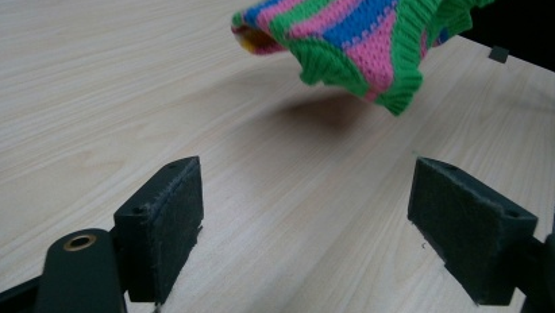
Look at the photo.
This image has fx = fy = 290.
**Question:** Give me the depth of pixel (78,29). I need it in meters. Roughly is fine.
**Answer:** 0.29

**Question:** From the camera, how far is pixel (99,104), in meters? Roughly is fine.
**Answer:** 0.22

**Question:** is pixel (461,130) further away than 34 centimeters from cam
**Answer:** no

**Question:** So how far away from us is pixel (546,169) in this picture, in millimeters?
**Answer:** 233

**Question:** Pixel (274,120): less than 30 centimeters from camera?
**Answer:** yes

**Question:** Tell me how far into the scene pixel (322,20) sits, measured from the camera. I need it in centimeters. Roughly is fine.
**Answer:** 16

